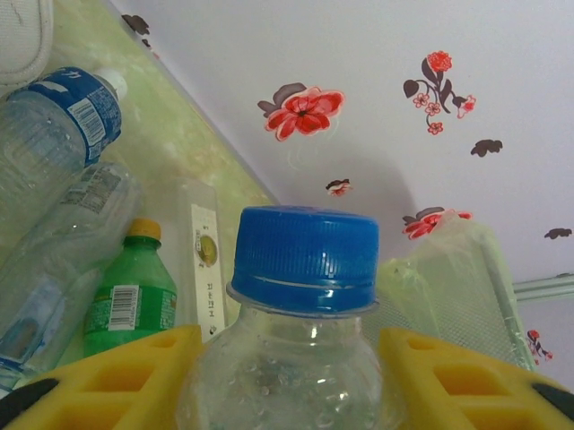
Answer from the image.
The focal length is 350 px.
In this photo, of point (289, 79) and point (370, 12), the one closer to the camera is point (370, 12).
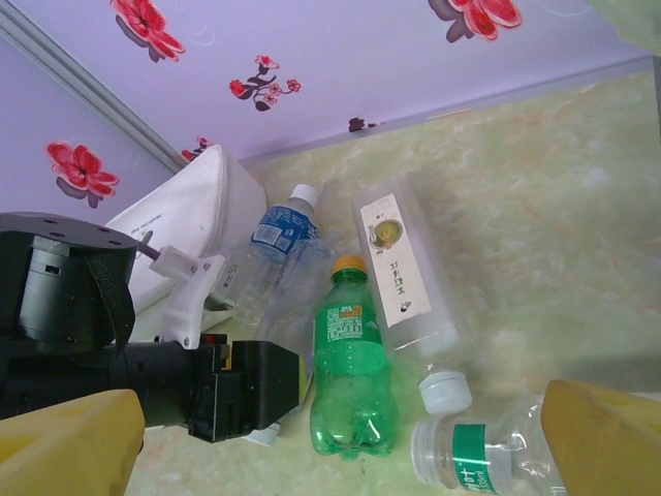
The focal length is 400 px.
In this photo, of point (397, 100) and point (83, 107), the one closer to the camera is point (397, 100).
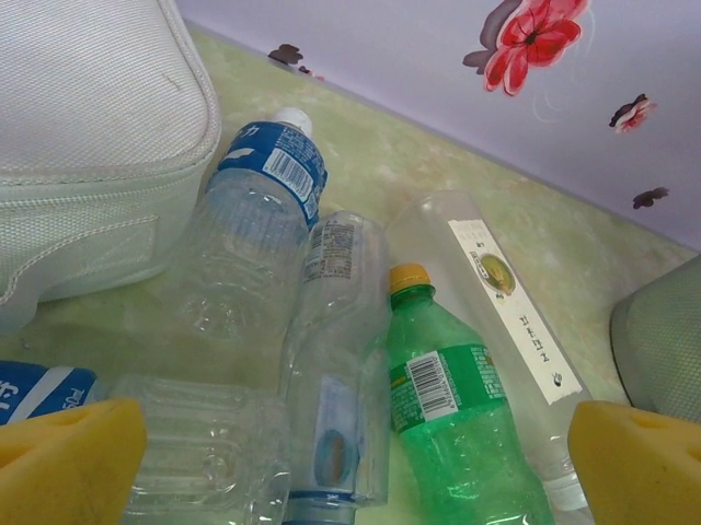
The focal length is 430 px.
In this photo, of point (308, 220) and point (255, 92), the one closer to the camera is point (308, 220).
